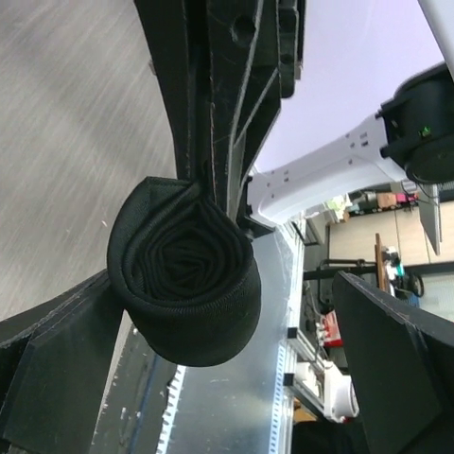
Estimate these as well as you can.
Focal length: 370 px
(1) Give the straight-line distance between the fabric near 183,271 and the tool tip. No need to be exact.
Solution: Looks like 2 cm.
